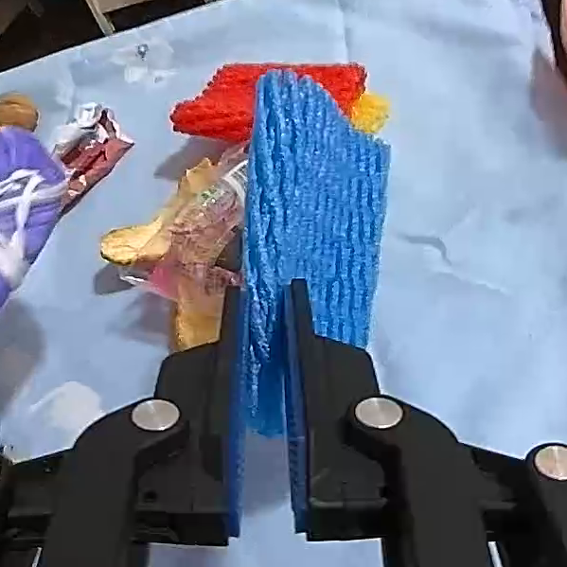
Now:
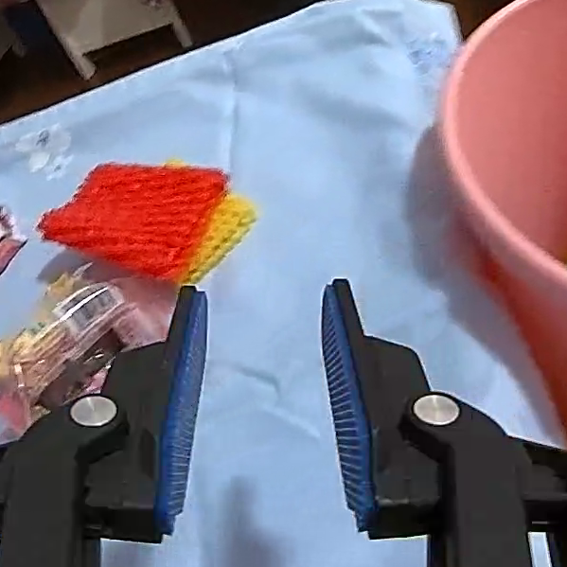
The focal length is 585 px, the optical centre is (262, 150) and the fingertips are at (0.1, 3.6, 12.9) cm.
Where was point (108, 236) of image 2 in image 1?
[255, 120]
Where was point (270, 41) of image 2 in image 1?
out of view
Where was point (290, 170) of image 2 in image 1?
[415, 76]
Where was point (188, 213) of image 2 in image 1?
[336, 101]
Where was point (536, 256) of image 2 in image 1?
out of view
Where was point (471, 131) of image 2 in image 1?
out of view
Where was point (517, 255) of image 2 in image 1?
out of view
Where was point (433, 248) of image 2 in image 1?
[565, 136]
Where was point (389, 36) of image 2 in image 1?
out of view
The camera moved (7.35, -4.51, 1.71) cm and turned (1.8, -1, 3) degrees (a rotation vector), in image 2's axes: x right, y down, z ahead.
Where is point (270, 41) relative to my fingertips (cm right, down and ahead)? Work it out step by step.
In image 1: out of view, so can't triangulate
Estimated depth: about 37.4 cm
Right of the camera = (x - centre x) * depth / focal length = (270 - 262) * 37.4 / 585 = 0.5 cm
Down from the camera = (y - centre y) * depth / focal length = (41 - 150) * 37.4 / 585 = -7.0 cm
From the fingertips = (right, down, depth) - fingertips = (0.5, -7.0, 37.4) - (0.1, 3.6, 12.9) = (0.4, -10.6, 24.5) cm
Between the fingers? no
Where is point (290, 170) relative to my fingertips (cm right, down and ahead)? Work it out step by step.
In image 1: (415, 76)
Lens distortion: small
Corrected for the turn = (415, 76) rotated by (-1.8, 1, -3) degrees = (422, 86)
Shift in x = 422 - 290 = 132 px
Pixels from centre = 422 - 262 = 160 px
Depth = (focal length * move right - pixels from centre * move ahead) / shift = (585 * 7.35 - 160 * 1.71) / 132 = (4299.75 - 273.6) / 132 = 4026.15 / 132 = 30.5 cm
Right of the camera = (x - centre x) * depth / focal length = (290 - 262) * 30.5 / 585 = 1.5 cm
Down from the camera = (y - centre y) * depth / focal length = (170 - 150) * 30.5 / 585 = 1.0 cm
From the fingertips = (right, down, depth) - fingertips = (1.5, 1.0, 30.5) - (0.1, 3.6, 12.9) = (1.4, -2.6, 17.6) cm
Between the fingers? no
